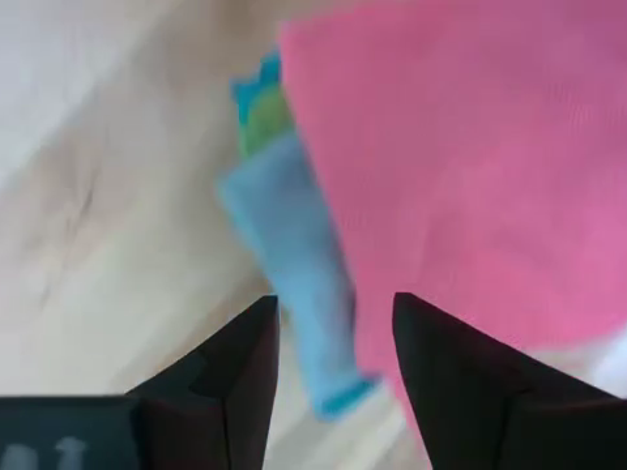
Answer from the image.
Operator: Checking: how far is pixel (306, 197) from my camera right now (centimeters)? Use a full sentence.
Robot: The camera sees pixel (306, 197) at a depth of 14.5 cm.
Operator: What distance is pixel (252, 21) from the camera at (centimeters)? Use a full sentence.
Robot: Pixel (252, 21) is at a depth of 17.6 cm.
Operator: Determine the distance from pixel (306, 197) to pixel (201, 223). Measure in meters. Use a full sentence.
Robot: Measured point to point, pixel (306, 197) and pixel (201, 223) are 0.063 m apart.
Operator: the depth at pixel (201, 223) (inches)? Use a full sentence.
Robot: Seen from the camera, pixel (201, 223) lies at a depth of 7.4 in.
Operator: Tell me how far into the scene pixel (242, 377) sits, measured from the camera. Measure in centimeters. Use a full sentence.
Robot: Pixel (242, 377) has a depth from the camera of 6.4 cm.
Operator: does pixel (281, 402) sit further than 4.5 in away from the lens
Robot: yes
